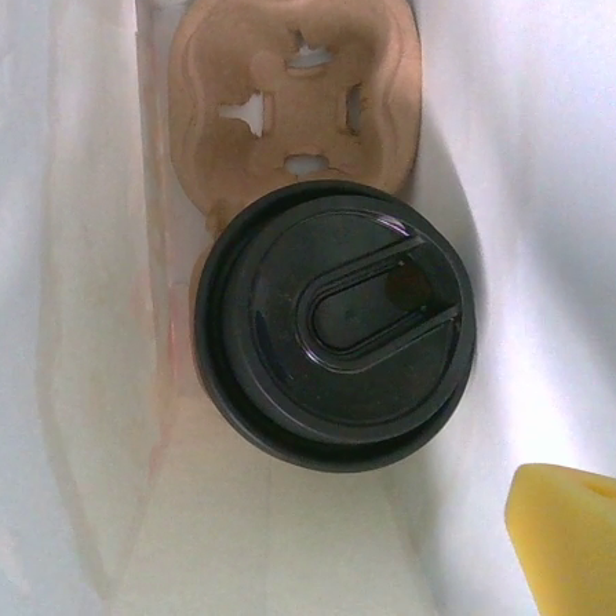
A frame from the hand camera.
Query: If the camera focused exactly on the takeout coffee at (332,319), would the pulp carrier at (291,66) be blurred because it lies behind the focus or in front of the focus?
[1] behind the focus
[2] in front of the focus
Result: [1]
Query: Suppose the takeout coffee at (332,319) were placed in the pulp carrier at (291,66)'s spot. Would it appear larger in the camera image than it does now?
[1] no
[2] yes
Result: [1]
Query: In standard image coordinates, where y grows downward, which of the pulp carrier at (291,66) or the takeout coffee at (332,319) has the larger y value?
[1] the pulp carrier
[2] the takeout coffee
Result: [2]
